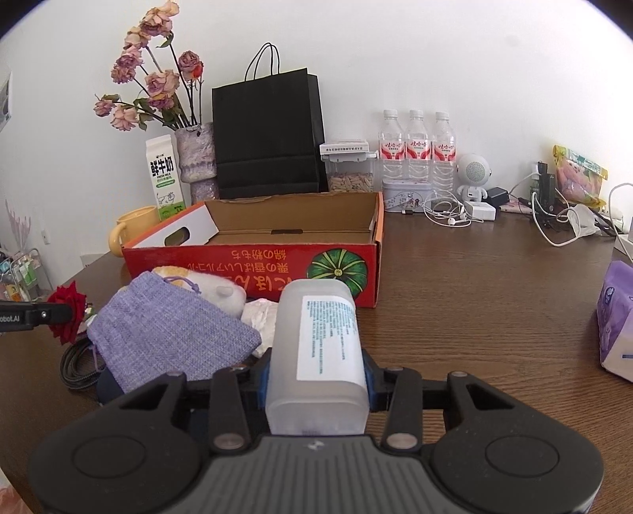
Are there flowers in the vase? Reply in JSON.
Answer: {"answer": "yes"}
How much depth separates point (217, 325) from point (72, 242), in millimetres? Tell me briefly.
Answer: 869 mm more distance.
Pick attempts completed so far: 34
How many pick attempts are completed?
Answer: So far, 34 pick attempts have been completed.
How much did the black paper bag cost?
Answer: Can't tell from the photo
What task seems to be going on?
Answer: Gripping a bottle
